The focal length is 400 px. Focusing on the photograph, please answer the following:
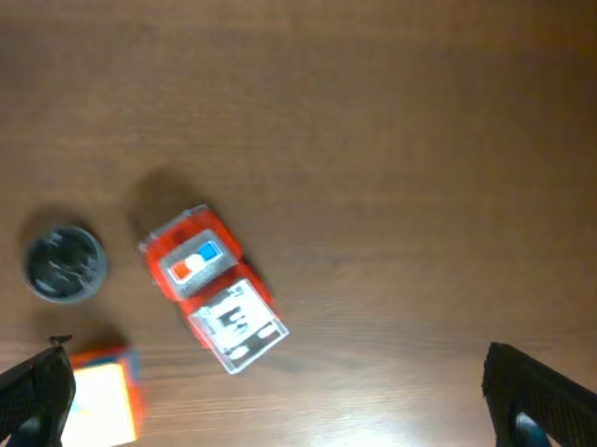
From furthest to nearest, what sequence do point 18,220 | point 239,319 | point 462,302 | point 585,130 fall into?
point 585,130, point 462,302, point 18,220, point 239,319

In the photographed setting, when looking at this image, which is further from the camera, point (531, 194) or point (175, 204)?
point (531, 194)

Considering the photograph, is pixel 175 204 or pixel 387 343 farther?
pixel 387 343

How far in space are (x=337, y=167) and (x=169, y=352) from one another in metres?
0.19

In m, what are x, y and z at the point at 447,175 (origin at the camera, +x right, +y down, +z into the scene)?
(0.126, -0.041, 0.355)

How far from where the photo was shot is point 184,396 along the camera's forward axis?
0.29 m

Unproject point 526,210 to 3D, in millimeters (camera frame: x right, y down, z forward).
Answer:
(201, -12, 371)

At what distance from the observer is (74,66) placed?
0.29 m

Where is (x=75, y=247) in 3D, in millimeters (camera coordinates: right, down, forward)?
(-151, 16, 261)

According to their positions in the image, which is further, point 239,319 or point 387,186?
point 387,186

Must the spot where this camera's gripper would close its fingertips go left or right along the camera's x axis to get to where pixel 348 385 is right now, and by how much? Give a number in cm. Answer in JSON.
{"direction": "right", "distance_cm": 4.7}

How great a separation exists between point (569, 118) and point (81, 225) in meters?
0.43

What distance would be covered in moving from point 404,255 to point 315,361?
0.11m

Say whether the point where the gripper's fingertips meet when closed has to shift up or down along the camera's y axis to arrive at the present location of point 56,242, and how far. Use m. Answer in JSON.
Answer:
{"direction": "up", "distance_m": 0.022}

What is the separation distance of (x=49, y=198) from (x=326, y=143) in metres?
0.21

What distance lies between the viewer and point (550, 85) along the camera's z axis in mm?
387

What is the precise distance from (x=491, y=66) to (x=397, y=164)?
0.441 feet

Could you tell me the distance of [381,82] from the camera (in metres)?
0.35

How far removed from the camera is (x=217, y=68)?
12.43 inches

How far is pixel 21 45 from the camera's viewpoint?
0.28 m

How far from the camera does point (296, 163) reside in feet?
1.06

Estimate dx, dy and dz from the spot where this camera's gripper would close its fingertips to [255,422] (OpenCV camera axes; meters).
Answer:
(-0.025, 0.118, 0.211)

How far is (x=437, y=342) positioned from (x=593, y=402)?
288 mm

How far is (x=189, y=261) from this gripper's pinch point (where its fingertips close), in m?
0.15

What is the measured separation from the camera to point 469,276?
0.35 meters

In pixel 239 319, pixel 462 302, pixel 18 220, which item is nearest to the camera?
pixel 239 319

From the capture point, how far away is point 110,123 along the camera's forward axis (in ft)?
0.96
